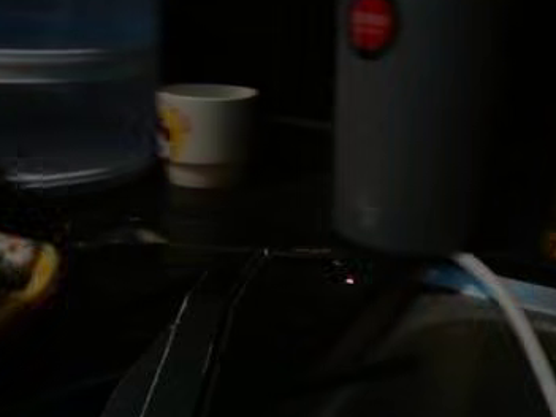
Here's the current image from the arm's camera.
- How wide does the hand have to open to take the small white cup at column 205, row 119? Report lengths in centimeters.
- 7.7 cm
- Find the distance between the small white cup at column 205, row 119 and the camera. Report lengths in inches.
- 21.3 in
